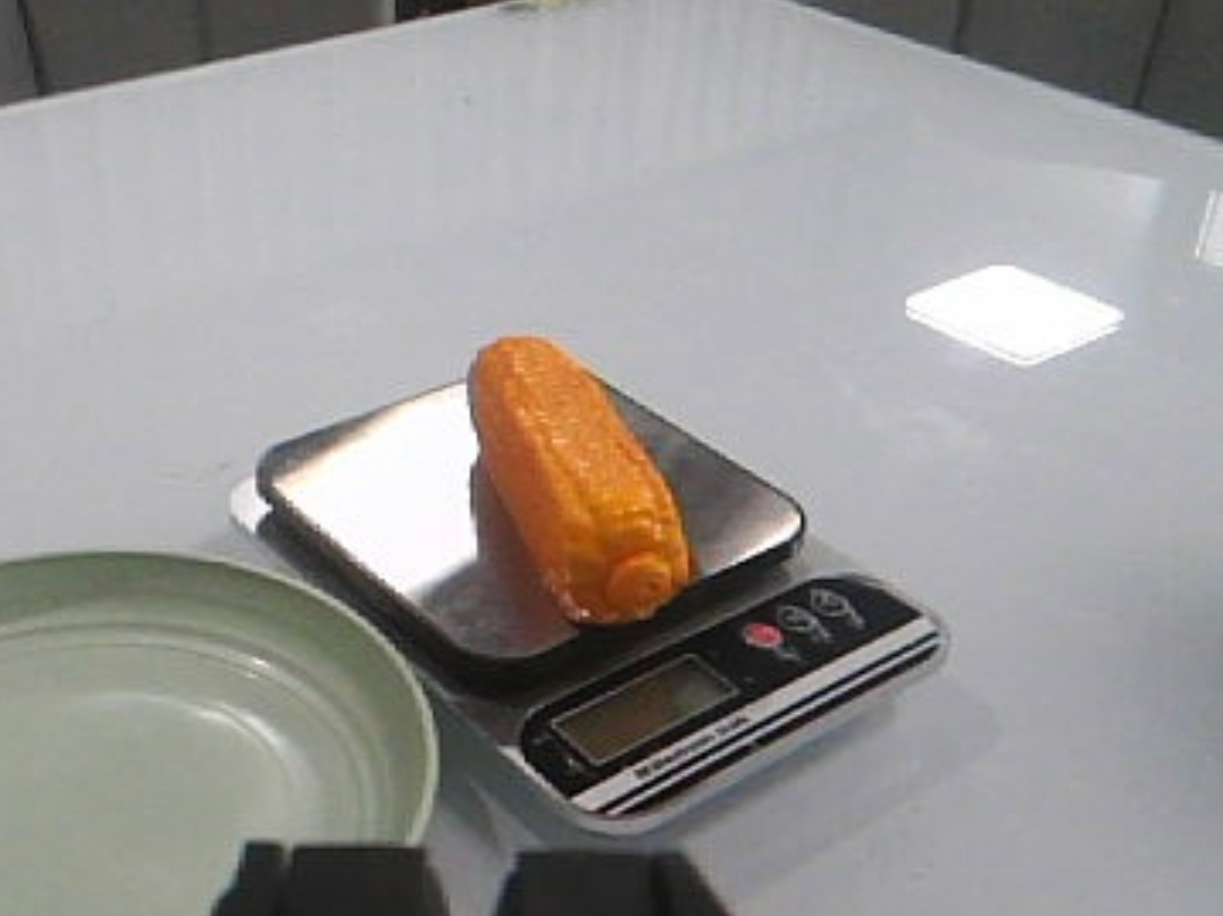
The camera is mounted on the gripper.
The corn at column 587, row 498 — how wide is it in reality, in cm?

4.2 centimetres.

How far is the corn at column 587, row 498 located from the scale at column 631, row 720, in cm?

6.3 centimetres.

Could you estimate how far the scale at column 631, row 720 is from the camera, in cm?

46.3 centimetres.

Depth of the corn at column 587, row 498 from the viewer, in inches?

18.1 inches.

